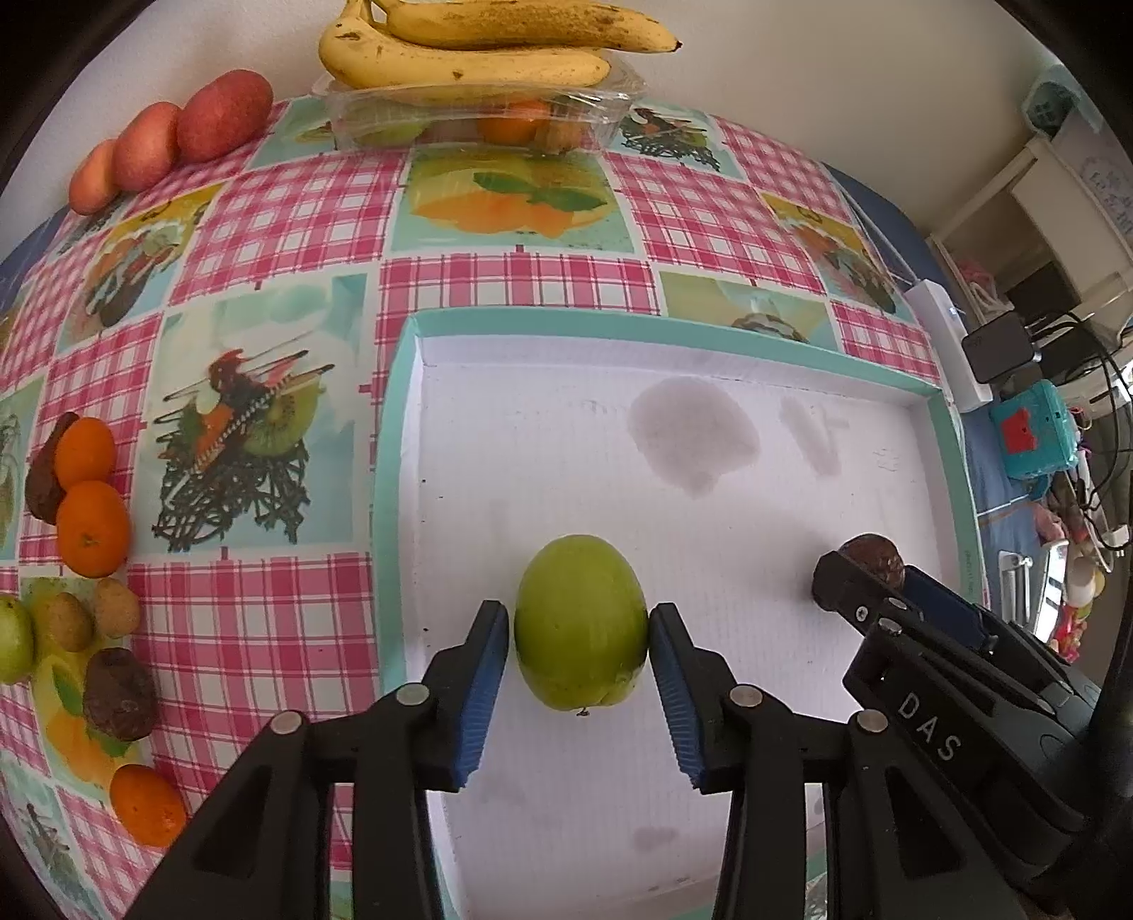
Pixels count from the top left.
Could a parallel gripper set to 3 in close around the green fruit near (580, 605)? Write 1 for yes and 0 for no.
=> 1
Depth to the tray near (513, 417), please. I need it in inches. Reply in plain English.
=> From where the picture was taken, the tray near (513, 417) is about 6.0 in away.
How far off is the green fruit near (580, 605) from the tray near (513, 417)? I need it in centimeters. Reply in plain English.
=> The tray near (513, 417) and the green fruit near (580, 605) are 7.7 cm apart.
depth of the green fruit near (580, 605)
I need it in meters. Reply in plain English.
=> From the viewpoint of this photo, the green fruit near (580, 605) is 0.104 m away.
